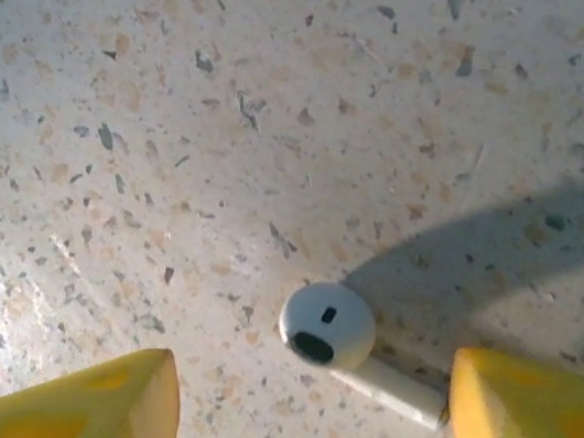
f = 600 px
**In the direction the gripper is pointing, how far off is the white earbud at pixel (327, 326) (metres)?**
0.007 m

